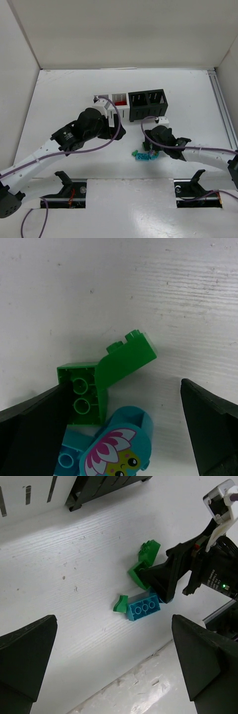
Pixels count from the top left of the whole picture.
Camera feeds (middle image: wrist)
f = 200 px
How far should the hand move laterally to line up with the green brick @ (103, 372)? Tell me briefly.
Looks like 1.6 cm left.
